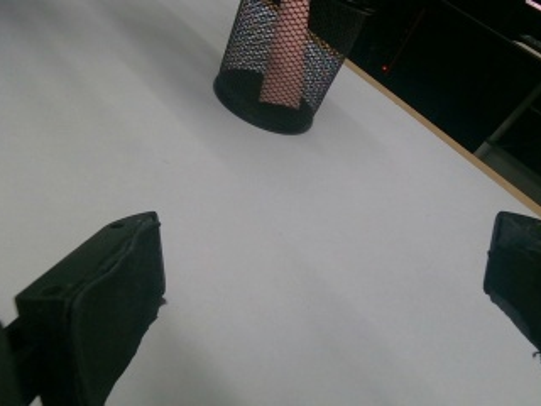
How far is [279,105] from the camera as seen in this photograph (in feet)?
0.85

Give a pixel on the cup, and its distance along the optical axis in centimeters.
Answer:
[274, 71], 24.3 centimeters

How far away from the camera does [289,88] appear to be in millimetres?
251

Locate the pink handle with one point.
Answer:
(284,51)

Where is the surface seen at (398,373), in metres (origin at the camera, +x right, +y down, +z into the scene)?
(0.057, 0.075, 0.159)

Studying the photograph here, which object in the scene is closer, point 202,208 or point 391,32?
point 202,208

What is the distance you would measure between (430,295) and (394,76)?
187.7 centimetres

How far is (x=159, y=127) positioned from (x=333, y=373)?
16.3 centimetres

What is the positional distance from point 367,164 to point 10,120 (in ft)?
0.75

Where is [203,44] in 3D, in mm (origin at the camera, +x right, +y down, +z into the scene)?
(-60, -143, 336)

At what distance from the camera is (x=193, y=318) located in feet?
0.47

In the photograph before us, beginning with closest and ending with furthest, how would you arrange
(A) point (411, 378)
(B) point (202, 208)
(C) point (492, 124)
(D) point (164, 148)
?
(A) point (411, 378) < (B) point (202, 208) < (D) point (164, 148) < (C) point (492, 124)

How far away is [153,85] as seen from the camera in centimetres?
25.3

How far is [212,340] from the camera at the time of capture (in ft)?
0.46

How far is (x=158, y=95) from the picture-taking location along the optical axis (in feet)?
0.81

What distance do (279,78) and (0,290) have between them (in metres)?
0.19

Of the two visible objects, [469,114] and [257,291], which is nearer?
[257,291]

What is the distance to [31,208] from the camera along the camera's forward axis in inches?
5.99

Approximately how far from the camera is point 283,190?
22.4cm
